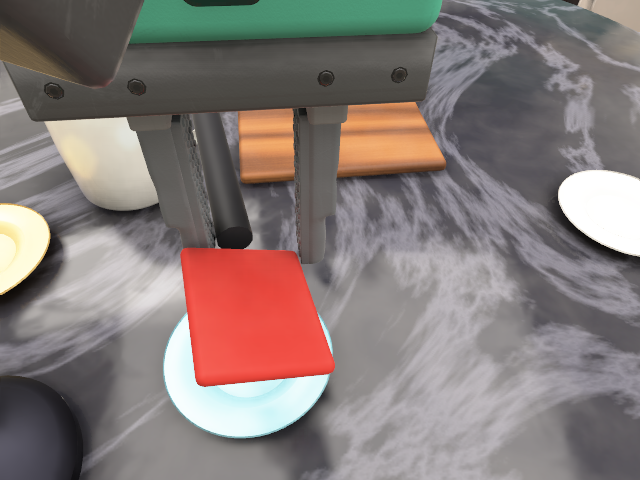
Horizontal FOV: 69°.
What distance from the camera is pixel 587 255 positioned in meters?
0.386

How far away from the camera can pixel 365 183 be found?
440mm

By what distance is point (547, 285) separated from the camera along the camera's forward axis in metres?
0.364

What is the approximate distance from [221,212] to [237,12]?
10.6 cm

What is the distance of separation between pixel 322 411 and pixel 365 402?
0.092ft

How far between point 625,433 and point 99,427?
32.3 centimetres

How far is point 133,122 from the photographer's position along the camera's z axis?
0.141 m

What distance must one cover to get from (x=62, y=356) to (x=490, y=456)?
0.281 meters

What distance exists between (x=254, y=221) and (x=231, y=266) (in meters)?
0.221

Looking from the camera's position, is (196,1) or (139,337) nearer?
(196,1)

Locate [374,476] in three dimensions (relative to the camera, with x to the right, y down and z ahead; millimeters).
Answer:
(31, 136, 266)

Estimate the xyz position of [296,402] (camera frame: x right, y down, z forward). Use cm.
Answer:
(-1.4, 9.9, 28.2)

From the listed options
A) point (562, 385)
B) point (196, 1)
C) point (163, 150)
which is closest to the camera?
point (196, 1)

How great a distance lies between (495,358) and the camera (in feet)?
1.047

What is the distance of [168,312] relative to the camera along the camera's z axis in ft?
1.103

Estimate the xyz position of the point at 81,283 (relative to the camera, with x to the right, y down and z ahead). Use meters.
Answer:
(-0.181, 0.033, 0.351)

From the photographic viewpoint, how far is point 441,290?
0.357 m

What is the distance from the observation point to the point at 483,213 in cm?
41.7

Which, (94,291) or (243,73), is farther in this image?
(94,291)

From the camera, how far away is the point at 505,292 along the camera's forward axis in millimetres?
358

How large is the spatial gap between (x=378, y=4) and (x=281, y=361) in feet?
0.371

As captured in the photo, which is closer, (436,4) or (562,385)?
(436,4)

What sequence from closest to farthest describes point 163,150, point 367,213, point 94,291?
1. point 163,150
2. point 94,291
3. point 367,213
